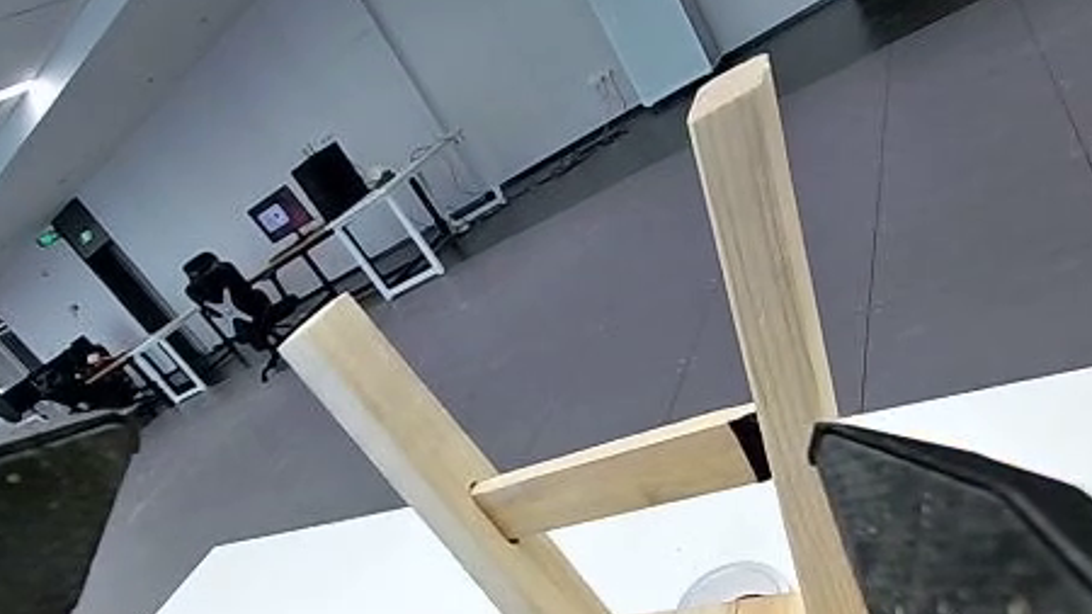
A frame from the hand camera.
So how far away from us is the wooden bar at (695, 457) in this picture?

I'd say 23.3 centimetres.

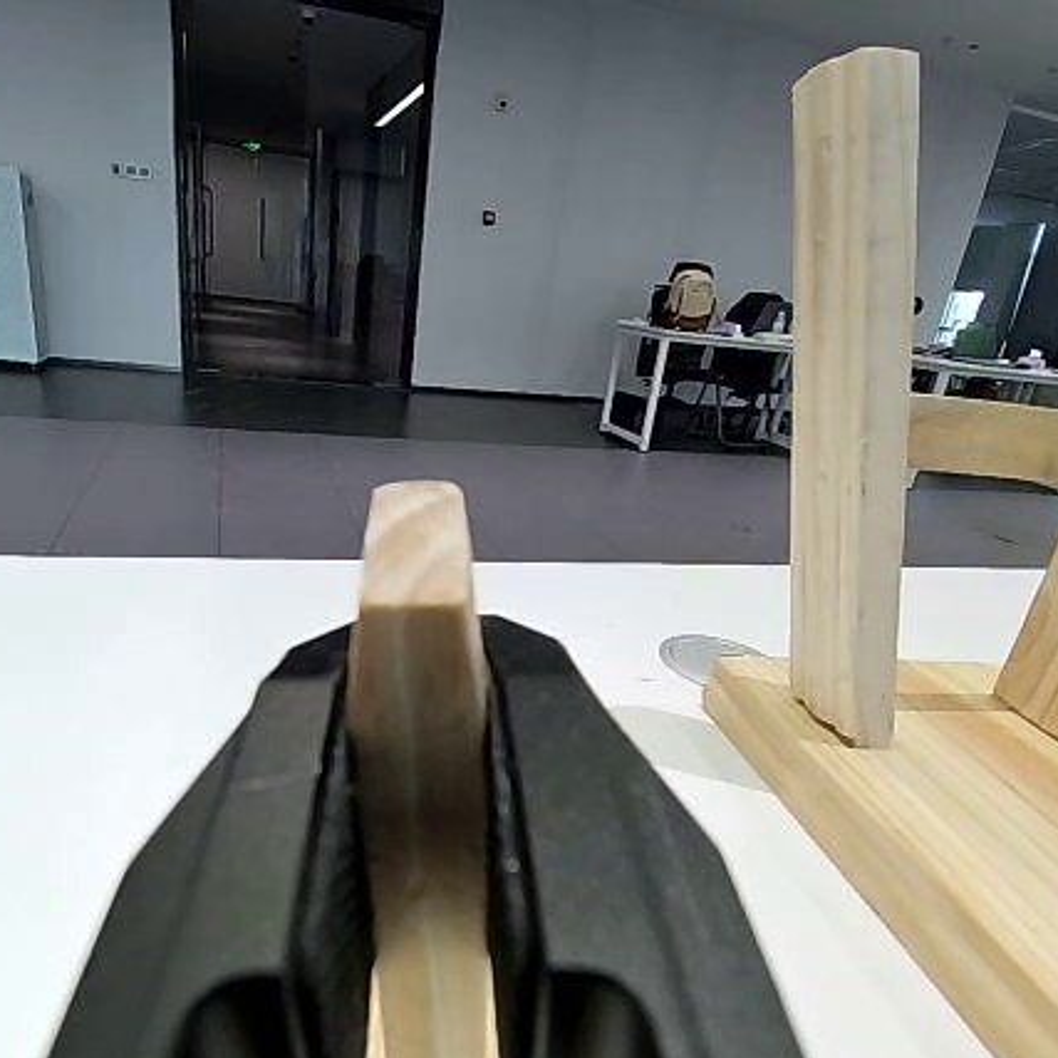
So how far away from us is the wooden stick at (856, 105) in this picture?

I'd say 21.3 centimetres.

